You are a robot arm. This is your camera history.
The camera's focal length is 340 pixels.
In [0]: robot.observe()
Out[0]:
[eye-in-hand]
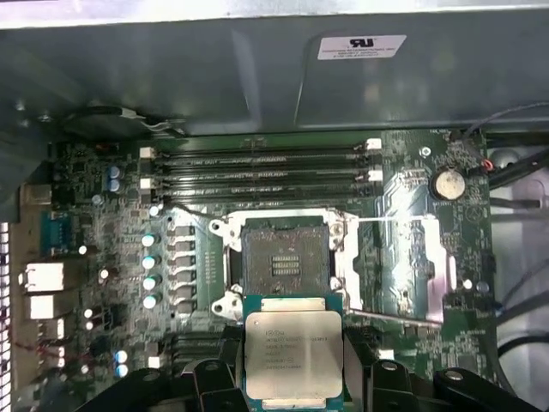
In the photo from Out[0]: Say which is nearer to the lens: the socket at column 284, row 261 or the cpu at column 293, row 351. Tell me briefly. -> Should be the cpu.
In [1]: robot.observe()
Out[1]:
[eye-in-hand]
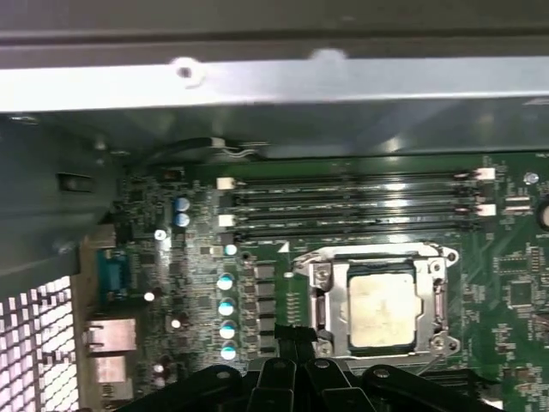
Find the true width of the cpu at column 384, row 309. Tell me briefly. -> Best guess: 1.8 inches.
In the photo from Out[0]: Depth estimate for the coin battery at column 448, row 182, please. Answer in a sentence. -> It's roughly 9.0 inches from the lens.
